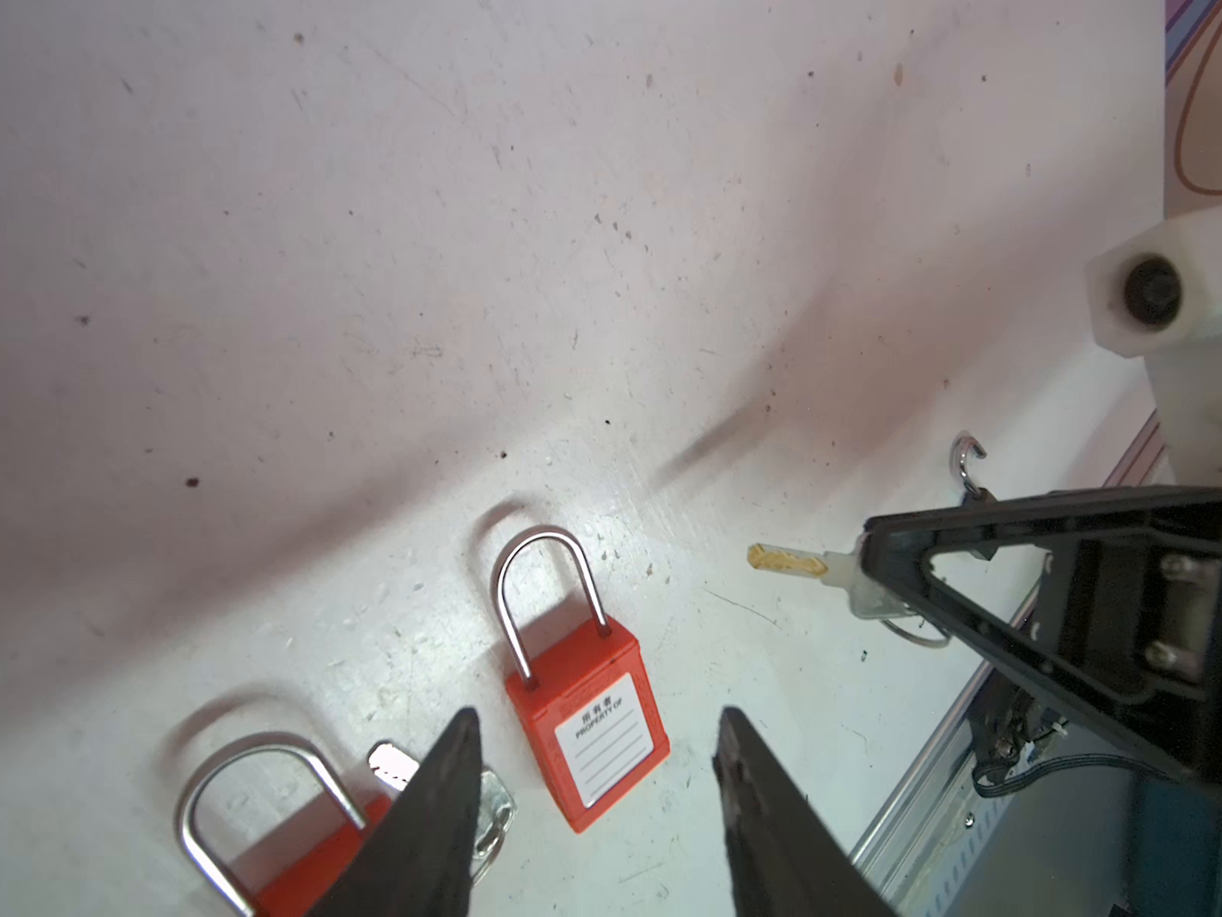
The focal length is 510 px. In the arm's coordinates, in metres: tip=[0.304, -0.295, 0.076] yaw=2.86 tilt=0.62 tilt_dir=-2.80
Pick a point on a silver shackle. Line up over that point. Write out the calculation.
Silver shackle: pixel (535, 533)
Where the gripper would land: (480, 613)
Error right in the picture ≈ 0.012 m
Error up in the picture ≈ 0.023 m
Picture right, in the arm's axes = (cos(yaw), sin(yaw)) = (cos(2.86), sin(2.86)) = (-0.961, 0.278)
Picture up, in the arm's axes = (-sin(yaw), cos(yaw)) = (-0.278, -0.961)
Move = error right × picture right + error up × picture up = 0.012 × (-0.961, 0.278) + 0.023 × (-0.278, -0.961) = (-0.018, -0.019) m
New position = tip + move = (0.304, -0.295) + (-0.018, -0.019) = (0.286, -0.314) m
Length of the move = √((-0.018)² + (-0.019)²) = 0.026 m
Already lined up (within 0.02 m)? 0.026 ≥ 0.02, so no
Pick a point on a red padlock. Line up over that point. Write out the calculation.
Red padlock: pixel (580, 695)
Where the gripper would land: (480, 613)
Error right in the picture ≈ 0.023 m
Error up in the picture ≈ -0.021 m
Picture right, in the arm's axes = (cos(yaw), sin(yaw)) = (cos(2.86), sin(2.86)) = (-0.961, 0.278)
Picture up, in the arm's axes = (-sin(yaw), cos(yaw)) = (-0.278, -0.961)
Move = error right × picture right + error up × picture up = 0.023 × (-0.961, 0.278) + (-0.021) × (-0.278, -0.961) = (-0.016, 0.027) m
New position = tip + move = (0.304, -0.295) + (-0.016, 0.027) = (0.288, -0.268) m
Length of the move = √((-0.016)² + 0.027²) = 0.031 m
Already lined up (within 0.02 m)? 0.031 ≥ 0.02, so no
